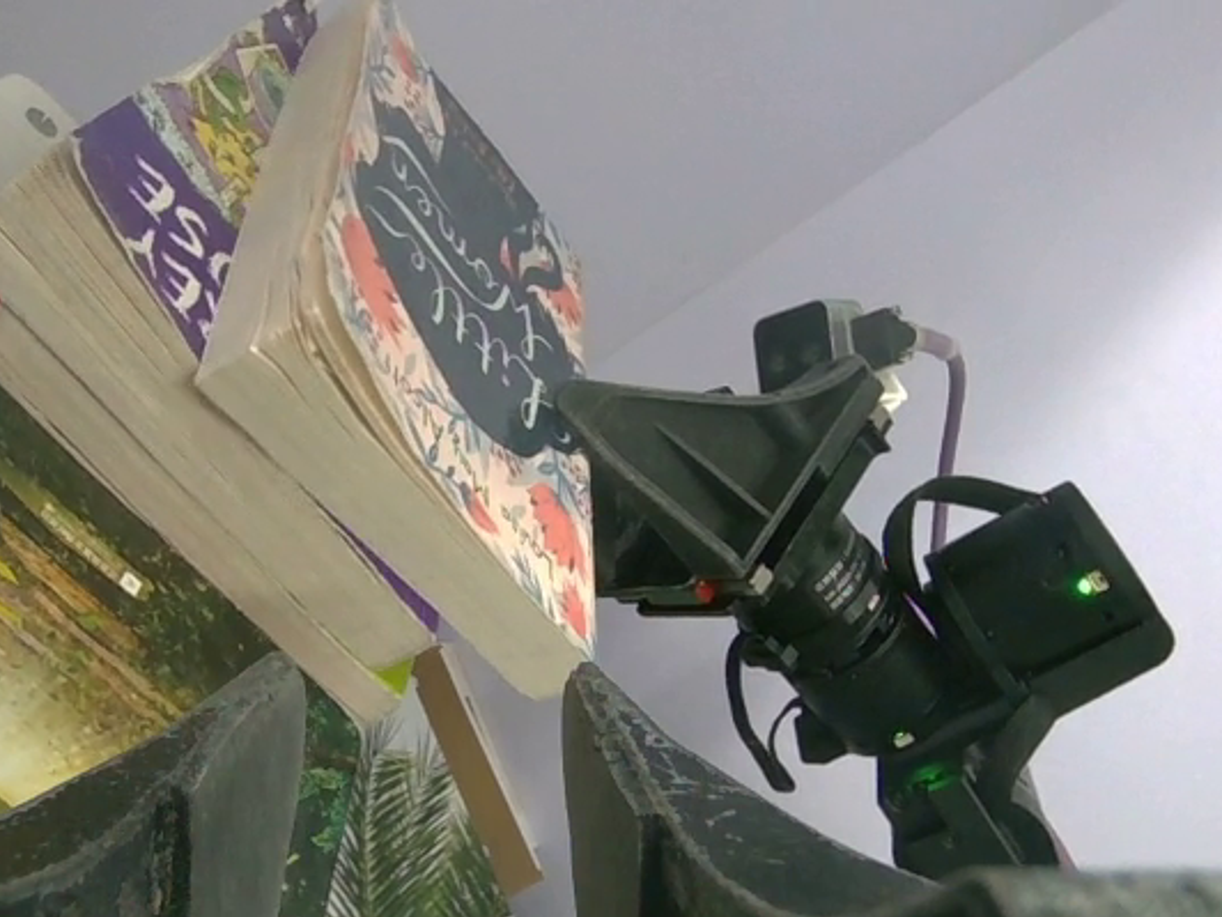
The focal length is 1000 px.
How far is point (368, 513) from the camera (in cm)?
21.5
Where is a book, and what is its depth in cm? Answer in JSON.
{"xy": [398, 332], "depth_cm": 22.3}
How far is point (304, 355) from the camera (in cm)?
19.0
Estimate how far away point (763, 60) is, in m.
0.657
